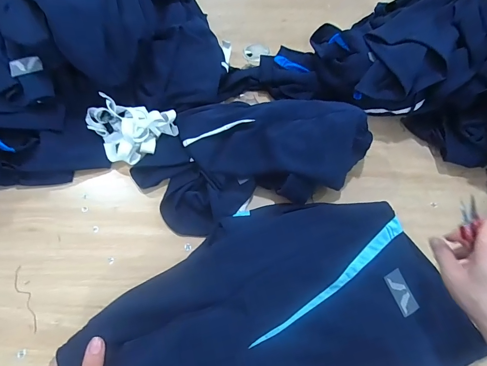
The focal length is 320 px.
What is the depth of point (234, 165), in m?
0.491
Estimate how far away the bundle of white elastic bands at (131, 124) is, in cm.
56.5
